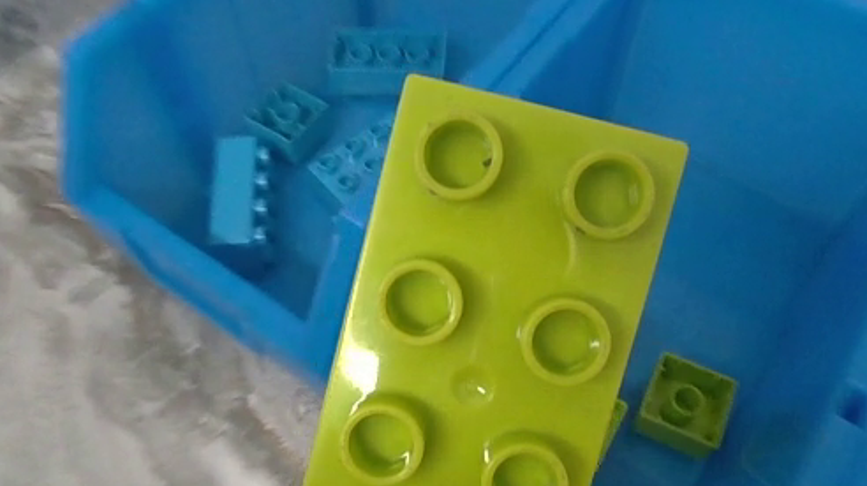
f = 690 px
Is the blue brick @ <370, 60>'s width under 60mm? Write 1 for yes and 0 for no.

1

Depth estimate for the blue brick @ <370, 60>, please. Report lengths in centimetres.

About 38.5cm.

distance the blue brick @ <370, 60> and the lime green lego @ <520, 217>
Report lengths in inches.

About 13.2in.

